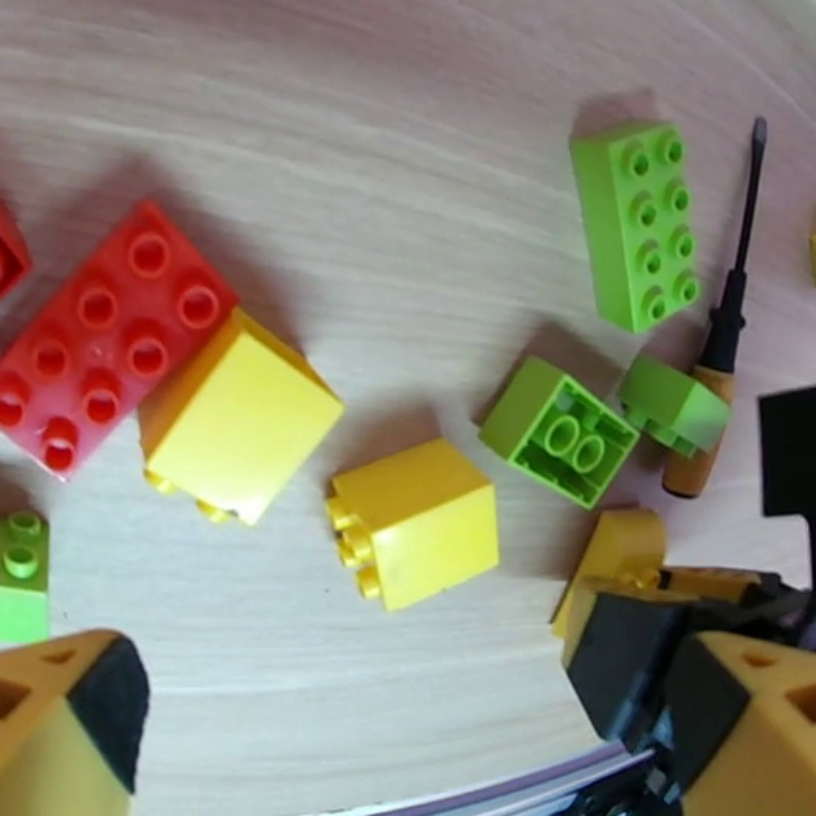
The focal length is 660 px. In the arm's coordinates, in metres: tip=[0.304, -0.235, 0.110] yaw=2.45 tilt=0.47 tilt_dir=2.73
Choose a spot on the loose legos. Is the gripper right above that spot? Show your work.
Loose legos: pixel (242, 416)
Going straight down, the gripper lands at: (278, 471)
Error right in the picture ≈ -0.006 m
Error up in the picture ≈ 0.016 m
Picture right, in the arm's axes = (cos(yaw), sin(yaw)) = (cos(2.45), sin(2.45)) = (-0.770, 0.638)
Picture up, in the arm's axes = (-sin(yaw), cos(yaw)) = (-0.638, -0.770)
Move = error right × picture right + error up × picture up = -0.006 × (-0.770, 0.638) + 0.016 × (-0.638, -0.770) = (-0.006, -0.016) m
Goal = tip + move = (0.304, -0.235) + (-0.006, -0.016) = (0.298, -0.251) m
Distance to move = √((-0.006)² + (-0.016)²) = 0.017 m
Lined up (within 0.02 m)? 0.017 < 0.02, so yes
